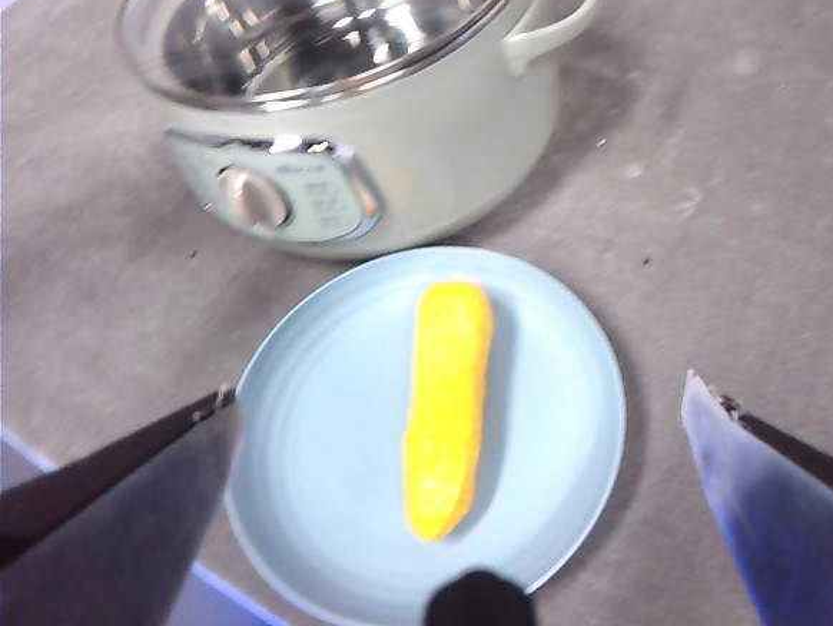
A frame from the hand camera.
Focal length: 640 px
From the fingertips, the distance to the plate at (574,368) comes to 20.9 cm.
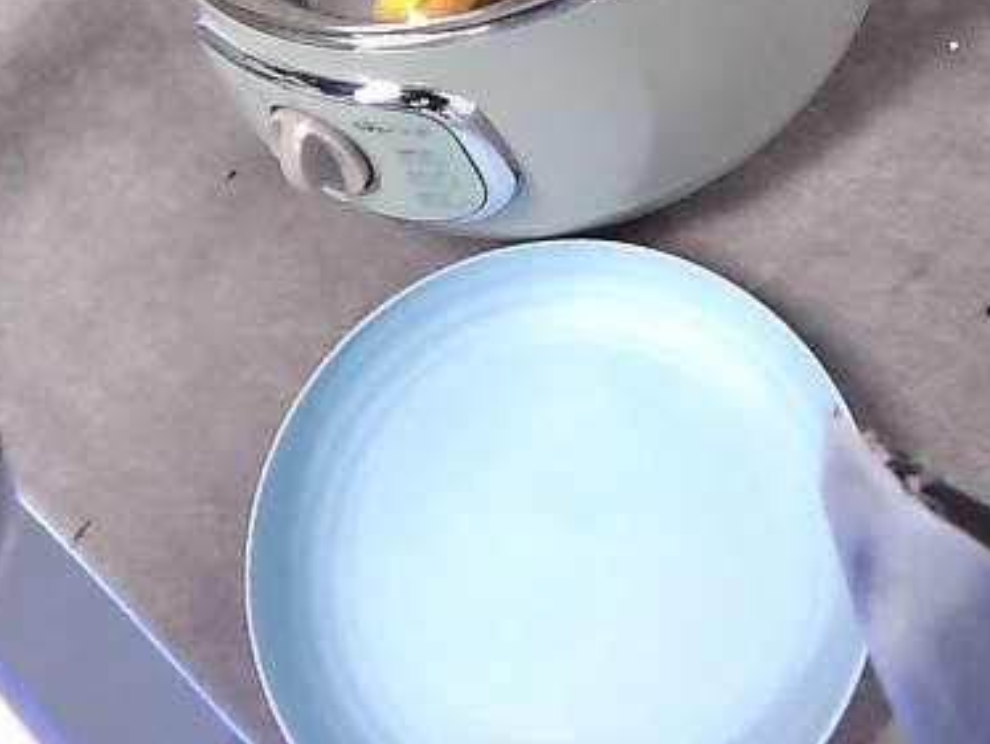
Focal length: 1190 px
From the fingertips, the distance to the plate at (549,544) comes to 26.9 cm.
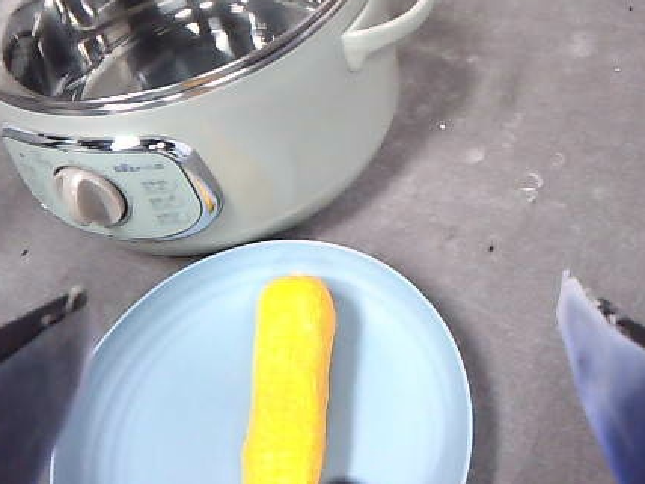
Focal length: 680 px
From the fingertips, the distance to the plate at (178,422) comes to 24.9 cm.
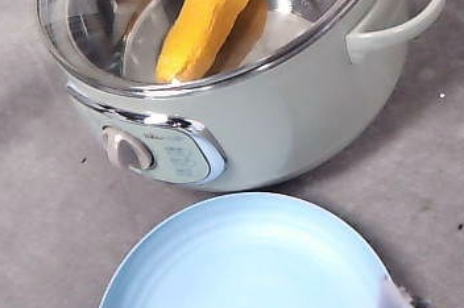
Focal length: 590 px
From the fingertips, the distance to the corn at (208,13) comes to 32.5 cm.
